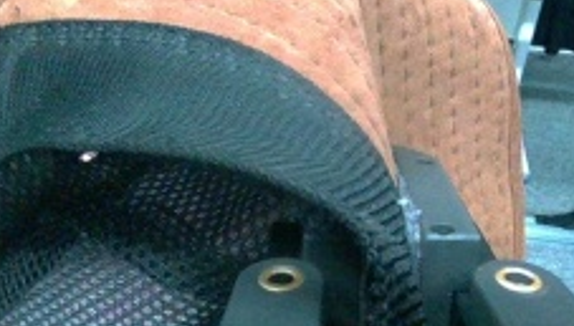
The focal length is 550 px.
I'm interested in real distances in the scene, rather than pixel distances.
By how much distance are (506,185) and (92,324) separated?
0.109 meters

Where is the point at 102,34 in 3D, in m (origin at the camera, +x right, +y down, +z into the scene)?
(-0.028, -0.020, 0.085)

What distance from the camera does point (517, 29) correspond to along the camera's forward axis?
1.614m

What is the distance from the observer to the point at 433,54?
0.134 meters

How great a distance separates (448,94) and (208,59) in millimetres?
74

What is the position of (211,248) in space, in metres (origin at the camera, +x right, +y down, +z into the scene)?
(-0.015, 0.017, 0.112)

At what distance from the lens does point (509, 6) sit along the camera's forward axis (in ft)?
5.275

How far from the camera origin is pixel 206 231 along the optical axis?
11.3cm

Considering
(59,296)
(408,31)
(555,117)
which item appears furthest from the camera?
(555,117)

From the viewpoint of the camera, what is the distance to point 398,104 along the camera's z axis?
12.9 cm

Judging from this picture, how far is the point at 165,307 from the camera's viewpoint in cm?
10.6

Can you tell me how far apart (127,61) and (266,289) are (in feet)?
0.131

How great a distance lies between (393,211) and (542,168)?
1617 mm

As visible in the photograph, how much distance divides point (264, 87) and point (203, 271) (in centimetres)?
4.6

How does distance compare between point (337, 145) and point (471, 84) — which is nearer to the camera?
point (337, 145)

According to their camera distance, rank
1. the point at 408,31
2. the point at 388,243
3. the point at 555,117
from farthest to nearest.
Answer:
the point at 555,117 → the point at 408,31 → the point at 388,243

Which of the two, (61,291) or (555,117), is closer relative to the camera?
(61,291)

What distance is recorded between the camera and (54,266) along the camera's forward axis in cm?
10.8

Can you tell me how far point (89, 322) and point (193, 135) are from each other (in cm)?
4.9

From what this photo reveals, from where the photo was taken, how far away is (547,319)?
0.062 metres

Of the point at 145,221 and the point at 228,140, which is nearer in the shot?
the point at 228,140

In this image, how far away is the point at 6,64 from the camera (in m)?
0.087

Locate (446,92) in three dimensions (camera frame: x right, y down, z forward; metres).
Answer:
(0.040, -0.018, 0.135)
